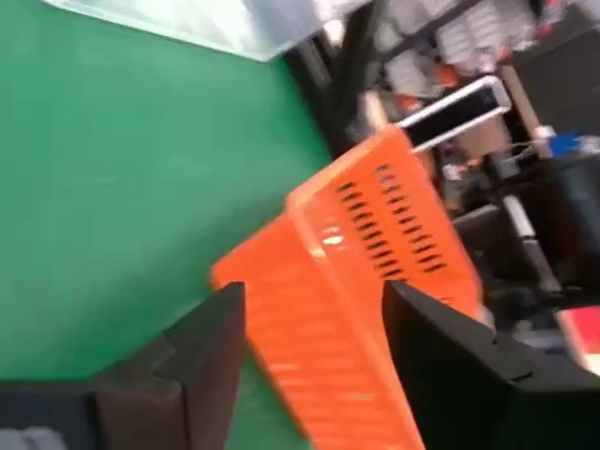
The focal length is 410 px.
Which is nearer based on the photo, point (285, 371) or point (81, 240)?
point (81, 240)

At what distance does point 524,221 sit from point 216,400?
259 millimetres

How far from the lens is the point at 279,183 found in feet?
0.740

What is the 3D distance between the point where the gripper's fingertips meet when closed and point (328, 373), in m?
0.044

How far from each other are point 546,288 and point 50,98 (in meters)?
0.285

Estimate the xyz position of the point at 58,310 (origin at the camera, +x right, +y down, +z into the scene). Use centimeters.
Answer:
(-6.8, 2.4, 10.9)

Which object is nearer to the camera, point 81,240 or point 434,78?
point 81,240

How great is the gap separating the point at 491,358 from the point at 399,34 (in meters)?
2.315

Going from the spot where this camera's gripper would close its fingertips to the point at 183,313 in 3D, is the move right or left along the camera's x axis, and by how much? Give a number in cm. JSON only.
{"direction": "left", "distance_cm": 4.5}

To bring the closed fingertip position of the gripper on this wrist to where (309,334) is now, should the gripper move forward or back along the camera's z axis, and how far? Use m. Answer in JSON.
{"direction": "forward", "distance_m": 0.026}

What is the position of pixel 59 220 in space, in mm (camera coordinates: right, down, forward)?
(-73, -1, 118)

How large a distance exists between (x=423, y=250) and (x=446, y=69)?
7.577 ft

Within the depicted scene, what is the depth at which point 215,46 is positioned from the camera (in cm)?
22.0

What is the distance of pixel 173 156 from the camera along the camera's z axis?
167mm

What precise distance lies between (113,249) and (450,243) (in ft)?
0.646

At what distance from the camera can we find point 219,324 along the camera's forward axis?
77 millimetres

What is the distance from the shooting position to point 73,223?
0.398 feet

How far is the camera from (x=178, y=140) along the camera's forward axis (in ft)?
0.568

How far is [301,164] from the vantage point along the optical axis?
25.5cm

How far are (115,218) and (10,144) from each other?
37mm

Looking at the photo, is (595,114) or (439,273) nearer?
(439,273)

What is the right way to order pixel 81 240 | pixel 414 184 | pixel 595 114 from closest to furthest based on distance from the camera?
pixel 81 240
pixel 414 184
pixel 595 114

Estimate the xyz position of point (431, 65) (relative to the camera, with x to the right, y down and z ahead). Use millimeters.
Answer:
(708, -861, 2237)

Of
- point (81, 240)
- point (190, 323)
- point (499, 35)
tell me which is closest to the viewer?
point (190, 323)

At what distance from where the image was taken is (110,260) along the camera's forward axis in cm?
12.7

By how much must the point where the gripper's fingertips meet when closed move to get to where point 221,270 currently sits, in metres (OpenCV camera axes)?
(-0.033, -0.002, 0.040)

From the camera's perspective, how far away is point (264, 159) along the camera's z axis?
0.222 meters
